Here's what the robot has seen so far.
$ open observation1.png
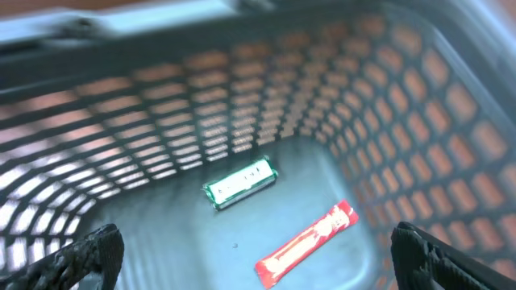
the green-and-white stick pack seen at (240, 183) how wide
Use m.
About 0.035 m.
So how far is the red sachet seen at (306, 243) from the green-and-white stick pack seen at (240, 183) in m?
About 0.116 m apart.
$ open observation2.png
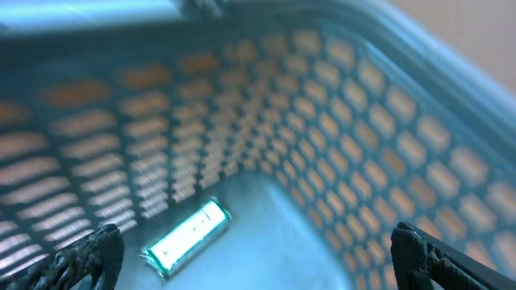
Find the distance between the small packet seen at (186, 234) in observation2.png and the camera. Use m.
Roughly 0.281 m from the viewpoint.
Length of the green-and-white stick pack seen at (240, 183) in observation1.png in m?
I'd guess 0.093 m.
